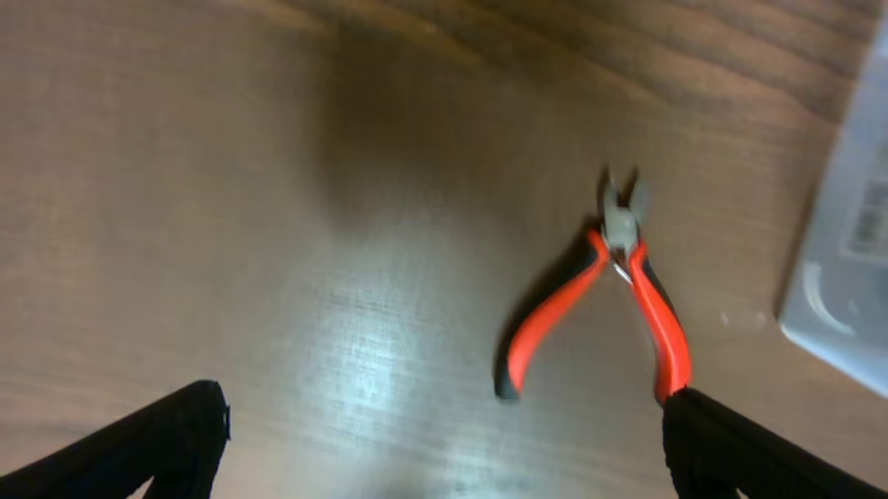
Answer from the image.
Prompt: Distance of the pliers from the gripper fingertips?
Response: 0.120 m.

